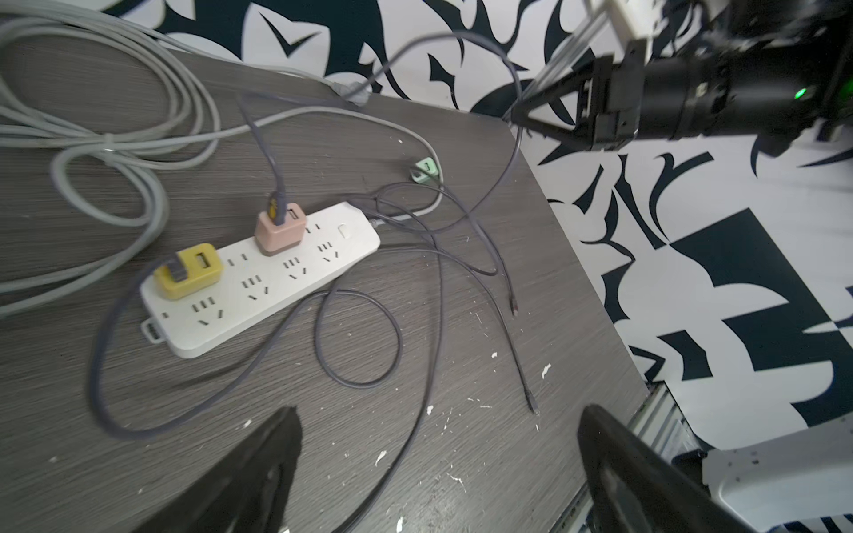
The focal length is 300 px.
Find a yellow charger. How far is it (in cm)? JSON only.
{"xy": [189, 271], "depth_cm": 23.2}
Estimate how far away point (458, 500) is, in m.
0.34
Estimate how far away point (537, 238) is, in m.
0.67
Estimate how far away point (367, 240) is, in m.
0.39
